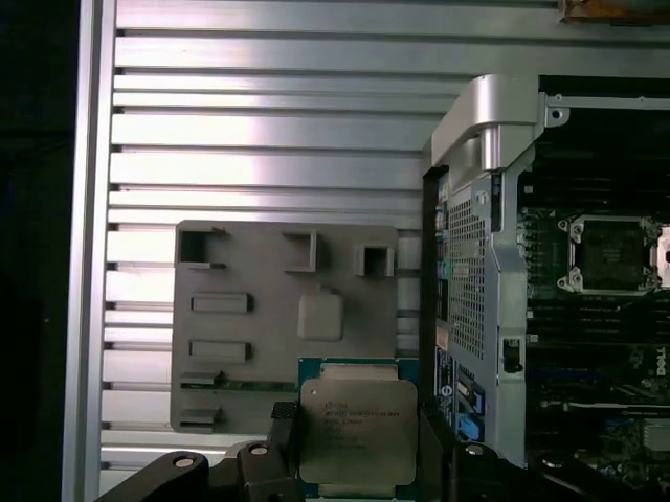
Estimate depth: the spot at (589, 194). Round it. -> Approximately 0.39 m.
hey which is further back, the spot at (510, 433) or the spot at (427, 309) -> The spot at (427, 309).
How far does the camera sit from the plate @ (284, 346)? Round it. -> Approximately 0.41 m.
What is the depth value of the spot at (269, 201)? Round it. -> Approximately 0.42 m.
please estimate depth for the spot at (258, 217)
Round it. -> Approximately 0.42 m.
